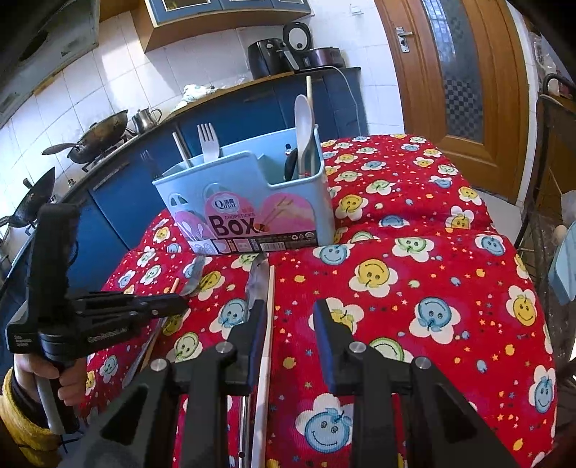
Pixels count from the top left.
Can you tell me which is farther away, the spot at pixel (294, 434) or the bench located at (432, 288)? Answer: the bench located at (432, 288)
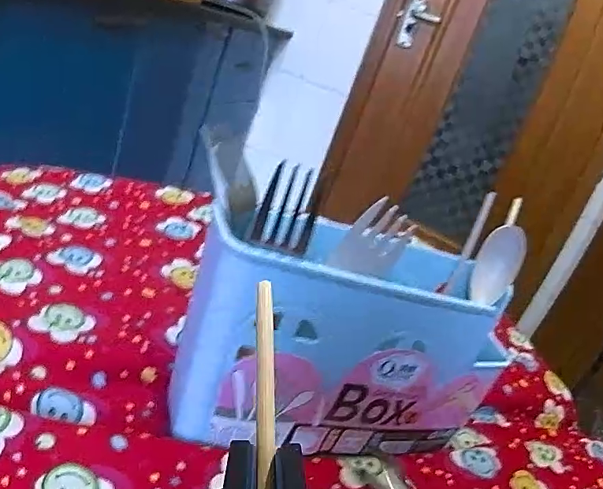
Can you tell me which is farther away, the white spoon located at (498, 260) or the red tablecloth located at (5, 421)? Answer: the white spoon
